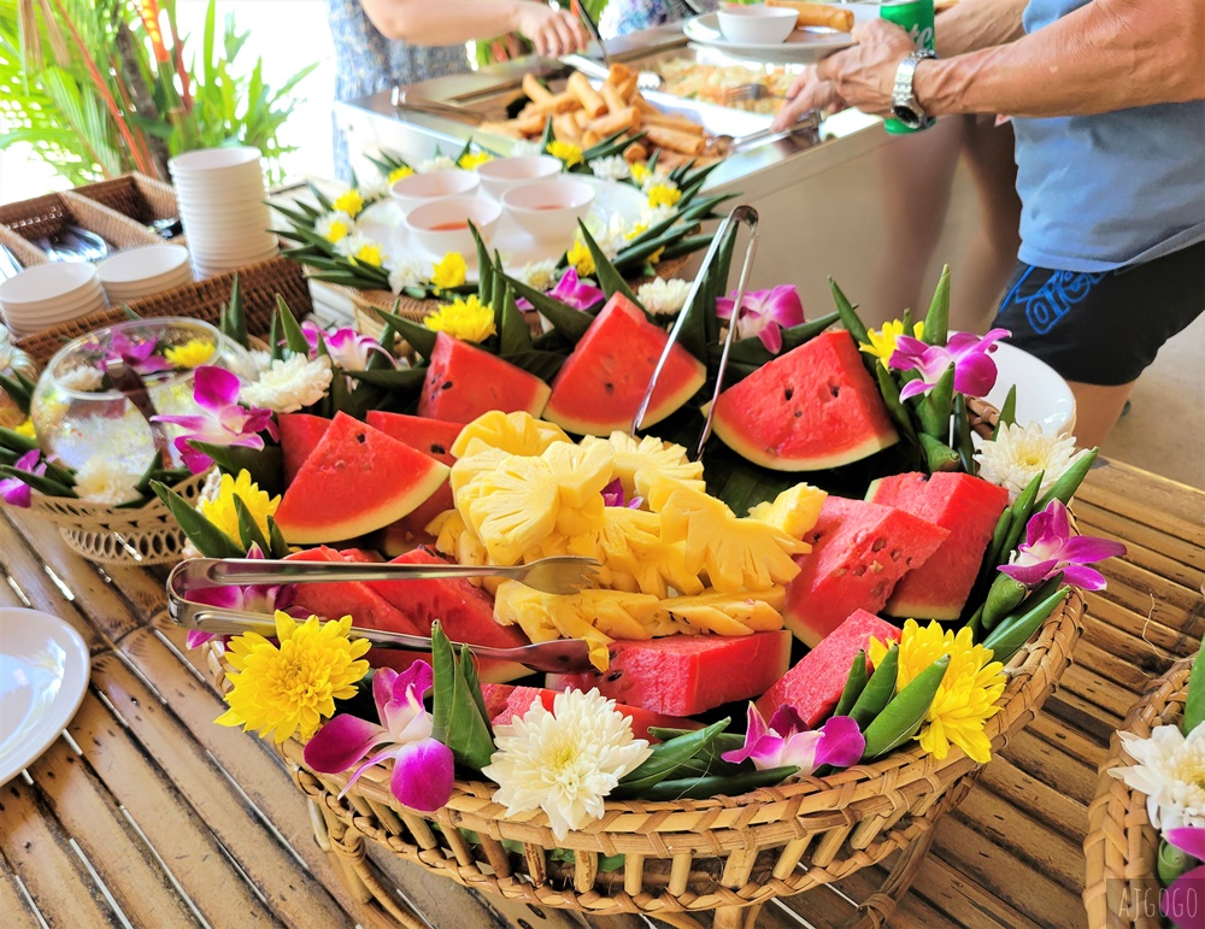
how long the metal tongs at (x=388, y=570) in real life
(Unit: inches)
approximately 8.6 inches

How much distance separates the camera from the watermelon slice at (x=686, y=670), in inches?
approximately 24.5 inches

Please report the distance between the lens and the wicker basket at (x=119, y=528). (Unit: inches)
approximately 34.2 inches

